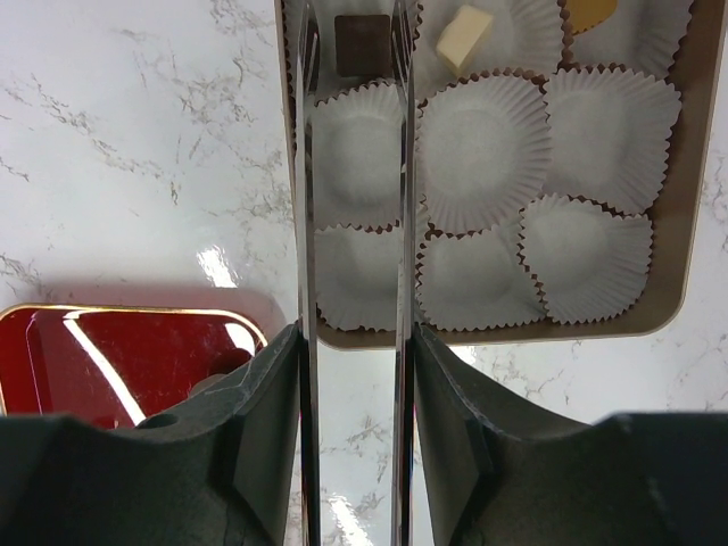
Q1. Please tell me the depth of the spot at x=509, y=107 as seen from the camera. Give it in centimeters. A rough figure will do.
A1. 22

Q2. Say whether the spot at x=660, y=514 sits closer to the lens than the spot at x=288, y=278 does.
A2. yes

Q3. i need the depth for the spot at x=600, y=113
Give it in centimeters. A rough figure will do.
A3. 22

